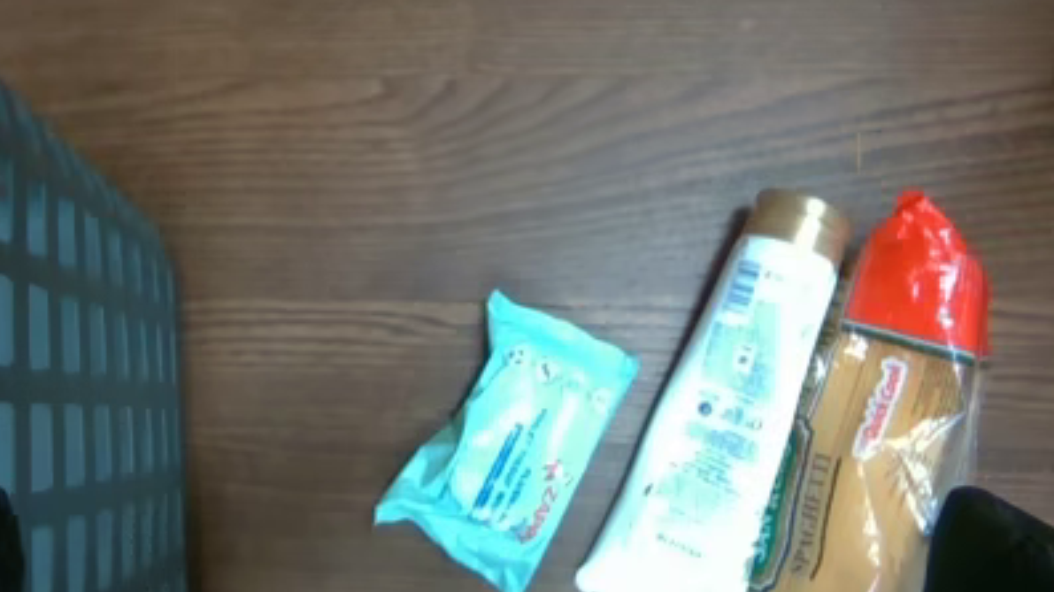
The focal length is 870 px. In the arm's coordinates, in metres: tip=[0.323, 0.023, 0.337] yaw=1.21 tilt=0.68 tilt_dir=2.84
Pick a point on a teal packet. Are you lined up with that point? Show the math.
Teal packet: pixel (484, 489)
Going straight down, the gripper lands at: (487, 455)
Gap right in the image ≈ -0.002 m
Gap up in the image ≈ -0.016 m
Image right, in the arm's axes = (cos(yaw), sin(yaw)) = (cos(1.21), sin(1.21)) = (0.353, 0.936)
Image up, in the arm's axes = (-sin(yaw), cos(yaw)) = (-0.936, 0.353)
Move = gap right × image right + gap up × image up = -0.002 × (0.353, 0.936) + (-0.016) × (-0.936, 0.353) = (0.014, -0.008) m
New position = tip + move = (0.323, 0.023) + (0.014, -0.008) = (0.337, 0.015) m
Distance to move = √(0.014² + (-0.008)²) = 0.016 m
Lined up (within 0.02 m)? 0.016 < 0.02, so yes
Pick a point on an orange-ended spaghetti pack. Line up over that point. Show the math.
Orange-ended spaghetti pack: pixel (885, 426)
Going straight down, the gripper lands at: (487, 455)
Gap right in the image ≈ 0.175 m
Gap up in the image ≈ 0.016 m
Image right, in the arm's axes = (cos(yaw), sin(yaw)) = (cos(1.21), sin(1.21)) = (0.353, 0.936)
Image up, in the arm's axes = (-sin(yaw), cos(yaw)) = (-0.936, 0.353)
Move = gap right × image right + gap up × image up = 0.175 × (0.353, 0.936) + 0.016 × (-0.936, 0.353) = (0.047, 0.169) m
New position = tip + move = (0.323, 0.023) + (0.047, 0.169) = (0.370, 0.192) m
Distance to move = √(0.047² + 0.169²) = 0.175 m
Lined up to begin with (within 0.02 m)? 0.175 ≥ 0.02, so no
